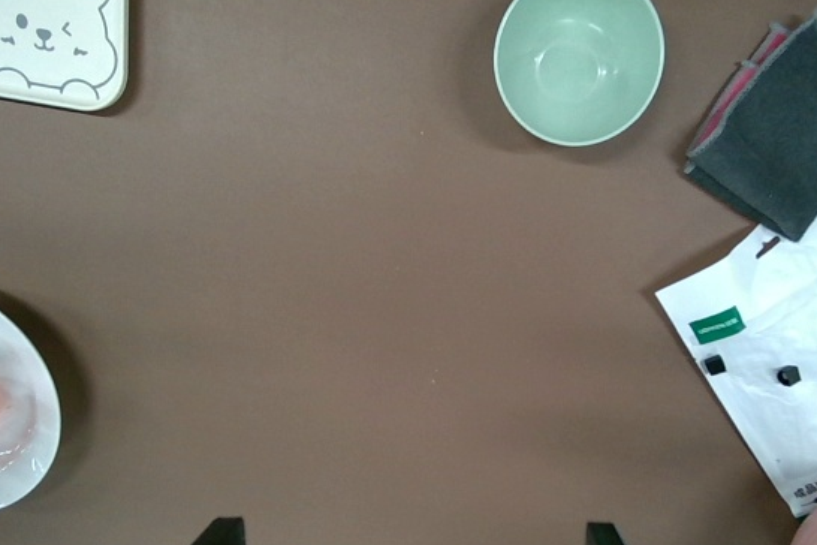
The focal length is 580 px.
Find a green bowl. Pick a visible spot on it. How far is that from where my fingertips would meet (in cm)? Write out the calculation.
Where the fingertips would meet: pixel (420, 535), depth ≈ 16.4 cm
Green bowl: pixel (579, 44), depth ≈ 44.7 cm
Ahead = object depth - fingertip depth = 44.7 - 16.4 = 28.3 cm
Right of the fingertips ≈ 10.5 cm
Down from the fingertips ≈ -27.7 cm
Distance = √(ahead² + right² + down²) = √(28.3² + 10.5² + (-27.7)²) = 41.0 cm
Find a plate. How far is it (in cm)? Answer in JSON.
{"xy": [17, 445], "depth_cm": 53.3}
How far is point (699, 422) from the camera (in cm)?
53.1
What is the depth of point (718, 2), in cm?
44.9
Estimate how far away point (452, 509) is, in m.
0.558
